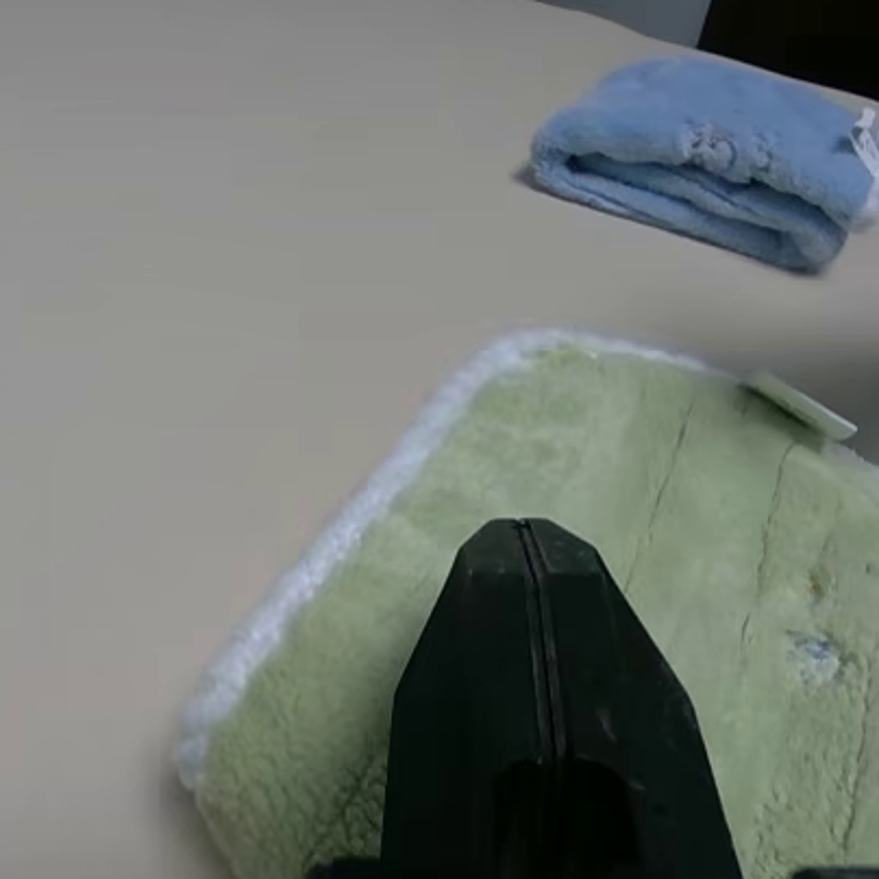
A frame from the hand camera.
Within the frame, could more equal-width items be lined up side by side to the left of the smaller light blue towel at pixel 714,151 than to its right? Yes.
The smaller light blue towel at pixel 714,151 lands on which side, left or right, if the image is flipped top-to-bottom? Right.
